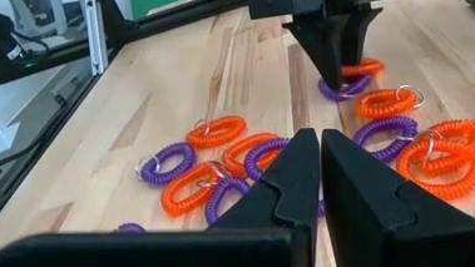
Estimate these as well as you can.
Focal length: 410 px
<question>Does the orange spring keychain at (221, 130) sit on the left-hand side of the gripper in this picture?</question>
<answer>Yep</answer>
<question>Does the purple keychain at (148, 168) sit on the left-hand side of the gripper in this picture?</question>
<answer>Yep</answer>
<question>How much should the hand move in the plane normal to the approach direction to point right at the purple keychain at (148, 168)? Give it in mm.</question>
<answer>Left 138mm and down 162mm</answer>
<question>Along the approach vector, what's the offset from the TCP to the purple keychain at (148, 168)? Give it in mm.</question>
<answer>232mm</answer>
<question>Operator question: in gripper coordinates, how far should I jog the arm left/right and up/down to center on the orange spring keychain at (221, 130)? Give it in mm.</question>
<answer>Left 73mm and down 141mm</answer>
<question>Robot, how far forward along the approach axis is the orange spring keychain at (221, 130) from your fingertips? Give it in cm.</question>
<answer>26.9cm</answer>
